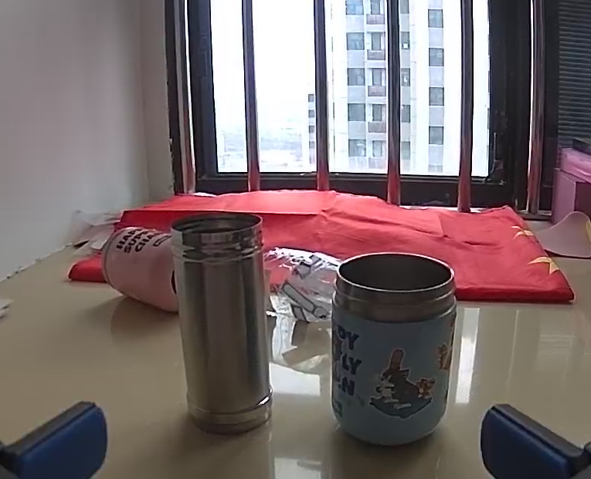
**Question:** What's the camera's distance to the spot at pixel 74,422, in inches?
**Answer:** 4.5 inches, roughly.

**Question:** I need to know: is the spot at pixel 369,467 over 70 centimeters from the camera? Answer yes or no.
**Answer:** no

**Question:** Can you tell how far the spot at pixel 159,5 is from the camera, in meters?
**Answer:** That's 1.108 meters.

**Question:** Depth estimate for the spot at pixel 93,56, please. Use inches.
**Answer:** About 38.1 inches from the camera.

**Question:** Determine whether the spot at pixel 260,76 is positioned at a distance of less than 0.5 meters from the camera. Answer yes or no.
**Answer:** no

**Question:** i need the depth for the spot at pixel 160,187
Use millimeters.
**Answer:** It's roughly 1225 millimeters from the lens.

